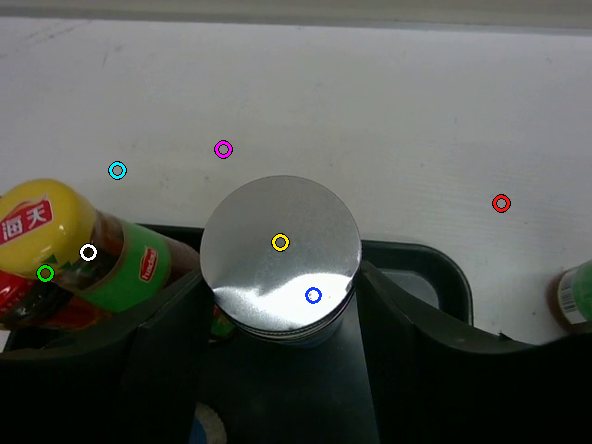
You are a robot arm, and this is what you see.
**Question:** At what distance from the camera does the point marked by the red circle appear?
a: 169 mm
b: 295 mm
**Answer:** b

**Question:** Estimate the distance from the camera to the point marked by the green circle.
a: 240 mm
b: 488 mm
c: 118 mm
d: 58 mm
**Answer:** c

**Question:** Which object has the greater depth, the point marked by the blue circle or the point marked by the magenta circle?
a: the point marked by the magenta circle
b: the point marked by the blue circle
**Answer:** a

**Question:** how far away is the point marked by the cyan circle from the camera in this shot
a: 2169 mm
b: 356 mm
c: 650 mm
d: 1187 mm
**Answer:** b

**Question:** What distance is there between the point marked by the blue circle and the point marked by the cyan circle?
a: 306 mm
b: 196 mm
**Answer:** a

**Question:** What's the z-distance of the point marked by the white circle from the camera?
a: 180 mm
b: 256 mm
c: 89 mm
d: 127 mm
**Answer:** d

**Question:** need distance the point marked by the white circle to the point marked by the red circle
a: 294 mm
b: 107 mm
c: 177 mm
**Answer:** a

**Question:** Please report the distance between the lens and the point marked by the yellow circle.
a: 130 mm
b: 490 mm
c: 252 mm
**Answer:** a

